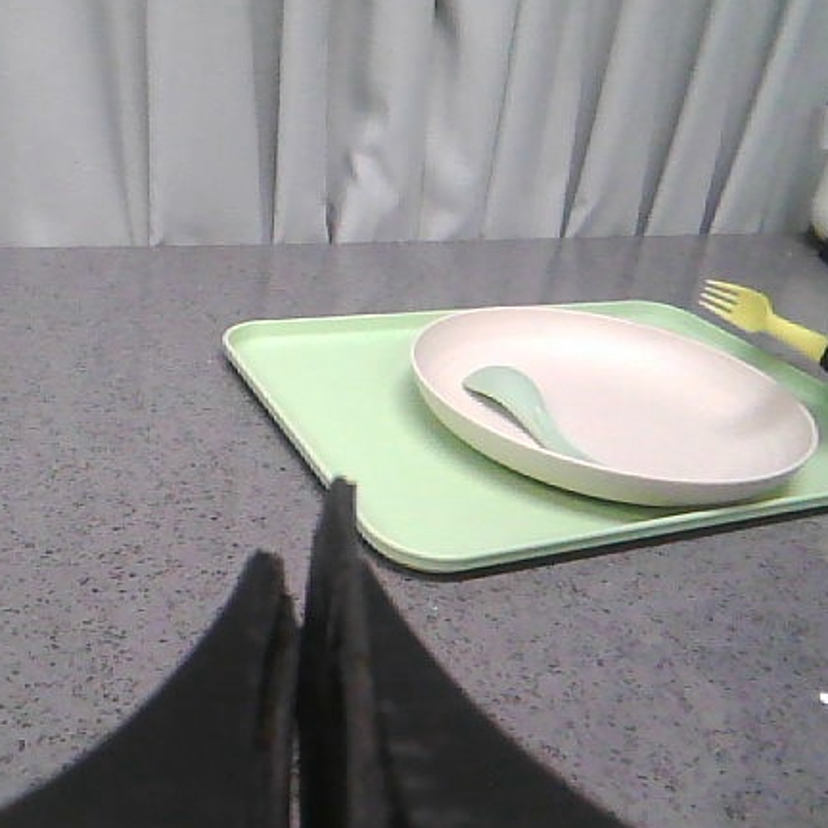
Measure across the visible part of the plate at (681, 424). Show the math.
Real size ≈ 21.5 cm
Opposite edges: (411, 358), (807, 457)
Size in the image = sqrt((807 - 411)^2 + (457 - 358)^2) = 408 px
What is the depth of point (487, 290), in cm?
76.9
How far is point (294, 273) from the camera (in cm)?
75.8
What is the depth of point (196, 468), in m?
0.469
